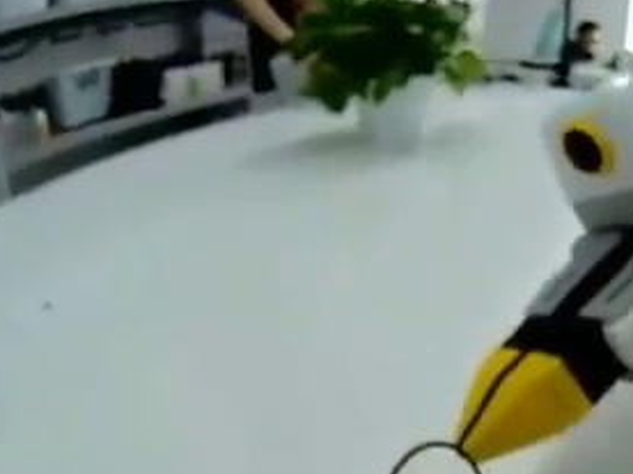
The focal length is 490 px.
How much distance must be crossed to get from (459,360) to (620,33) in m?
5.004

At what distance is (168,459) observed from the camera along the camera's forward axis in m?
0.259

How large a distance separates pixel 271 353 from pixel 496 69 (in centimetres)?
206.5

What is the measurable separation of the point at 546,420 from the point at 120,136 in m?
2.641

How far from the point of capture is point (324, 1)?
835mm

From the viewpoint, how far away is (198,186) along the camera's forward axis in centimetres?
75.1

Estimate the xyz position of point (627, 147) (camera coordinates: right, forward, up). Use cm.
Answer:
(12.1, 16.5, 4.0)

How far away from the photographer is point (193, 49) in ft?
8.758

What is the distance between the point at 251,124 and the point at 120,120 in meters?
1.145

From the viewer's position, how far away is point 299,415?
0.918 ft

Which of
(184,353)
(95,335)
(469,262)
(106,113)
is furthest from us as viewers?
(106,113)

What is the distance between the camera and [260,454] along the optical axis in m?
0.255

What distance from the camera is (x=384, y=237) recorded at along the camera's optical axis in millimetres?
501

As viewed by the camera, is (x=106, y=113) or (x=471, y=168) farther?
(x=106, y=113)

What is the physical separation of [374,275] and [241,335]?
0.432 feet

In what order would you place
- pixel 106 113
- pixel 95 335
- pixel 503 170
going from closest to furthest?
pixel 95 335 < pixel 503 170 < pixel 106 113

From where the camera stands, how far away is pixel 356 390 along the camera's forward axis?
294 mm

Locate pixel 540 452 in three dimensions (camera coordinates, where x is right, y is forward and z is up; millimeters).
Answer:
(115, 222, -116)

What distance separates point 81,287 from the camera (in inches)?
19.12

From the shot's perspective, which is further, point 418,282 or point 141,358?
point 418,282

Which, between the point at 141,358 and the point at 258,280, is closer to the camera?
the point at 141,358

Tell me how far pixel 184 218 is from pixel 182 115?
85.92 inches

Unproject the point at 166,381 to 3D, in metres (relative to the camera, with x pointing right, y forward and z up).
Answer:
(-0.112, 0.326, -0.096)
